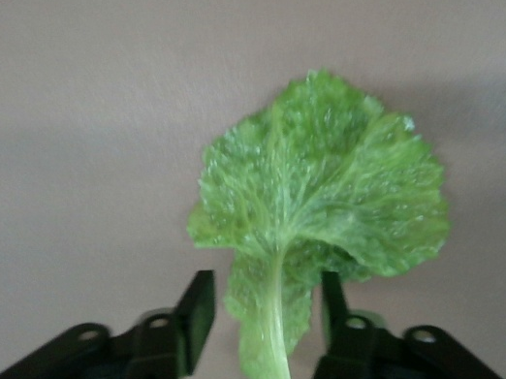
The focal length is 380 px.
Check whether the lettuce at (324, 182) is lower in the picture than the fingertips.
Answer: No.
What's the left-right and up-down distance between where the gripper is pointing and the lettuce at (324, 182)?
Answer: Right: 2.7 cm, then up: 5.0 cm.
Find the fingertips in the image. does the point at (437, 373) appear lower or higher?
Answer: Lower.
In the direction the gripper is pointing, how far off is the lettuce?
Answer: Around 2.8 cm.
